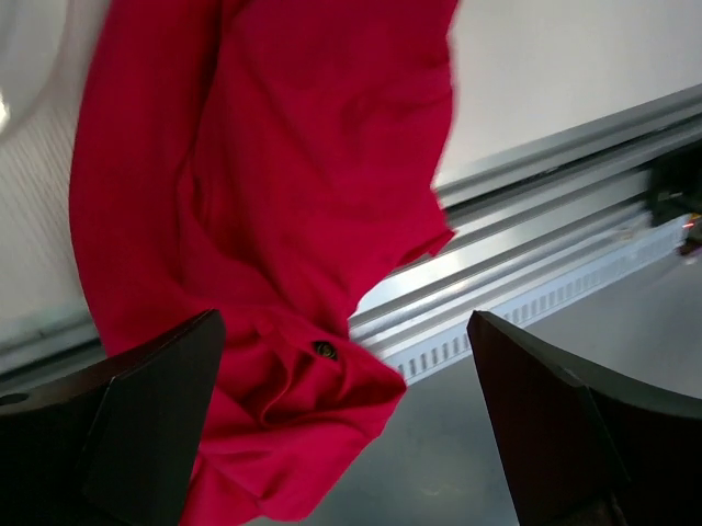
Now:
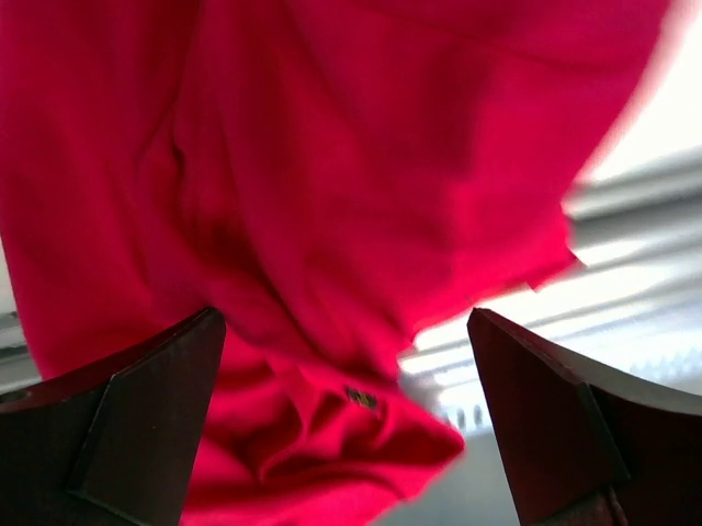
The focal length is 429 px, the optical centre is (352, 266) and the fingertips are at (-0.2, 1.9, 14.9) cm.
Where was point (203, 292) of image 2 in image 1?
[217, 271]
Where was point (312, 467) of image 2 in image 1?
[296, 417]
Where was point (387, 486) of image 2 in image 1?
[355, 427]
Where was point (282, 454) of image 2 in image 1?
[274, 404]
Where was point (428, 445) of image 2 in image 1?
[379, 390]
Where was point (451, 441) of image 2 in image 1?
[396, 379]
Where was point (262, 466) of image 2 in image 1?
[261, 415]
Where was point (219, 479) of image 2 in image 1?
[232, 423]
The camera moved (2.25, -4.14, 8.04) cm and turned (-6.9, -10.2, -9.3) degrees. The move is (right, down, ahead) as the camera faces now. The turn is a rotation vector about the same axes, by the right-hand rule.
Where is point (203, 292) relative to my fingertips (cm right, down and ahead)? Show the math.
Match in image 1: (217, 271)
Lens distortion: small
With the camera's turn undone = (217, 271) rotated by (6.9, 10.2, 9.3) degrees = (301, 205)
Shift in x = 301 − 203 = 98 px
Pixels from centre = 301 − 352 = -51 px
Depth = (focal length × move right − pixels from centre × move ahead) ÷ shift = (429 × 2.25 − (-51) × 8.04) ÷ 98 = (965.25 − (-410.04)) ÷ 98 = 1375.29 ÷ 98 = 14.0 cm
Right of the camera = (x − centre x) × depth ÷ focal length = (203 − 352) × 14.0 ÷ 429 = -4.9 cm
Down from the camera = (y − centre y) × depth ÷ focal length = (292 − 266) × 14.0 ÷ 429 = 0.8 cm
Offset = (right, down, depth) − fingertips = (-4.9, 0.8, 14.0) − (-0.2, 1.9, 14.9) = (-4.7, -1.1, -0.9) cm
Would closing now pinch that exact spot? maybe
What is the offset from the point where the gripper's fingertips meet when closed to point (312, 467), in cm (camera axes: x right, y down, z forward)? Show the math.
Match in image 1: (296, 417)
Lens distortion: small
With the camera's turn undone = (296, 417) rotated by (6.9, 10.2, 9.3) degrees = (355, 355)
Shift in y = 355 − 467 = -112 px
Pixels from centre = 355 − 266 = 89 px
Depth = (focal length × move down − pixels from centre × move ahead) ÷ shift = (429 × (-4.14) − 89 × 8.04) ÷ (-112) = (-1776.06 − 715.56) ÷ (-112) = -2491.62 ÷ (-112) = 22.2 cm
Right of the camera = (x − centre x) × depth ÷ focal length = (312 − 352) × 22.2 ÷ 429 = -2.1 cm
Down from the camera = (y − centre y) × depth ÷ focal length = (467 − 266) × 22.2 ÷ 429 = 10.4 cm
Offset = (right, down, depth) − fingertips = (-2.1, 10.4, 22.2) − (-0.2, 1.9, 14.9) = (-1.9, 8.5, 7.3) cm
Would closing now pinch that exact spot? no
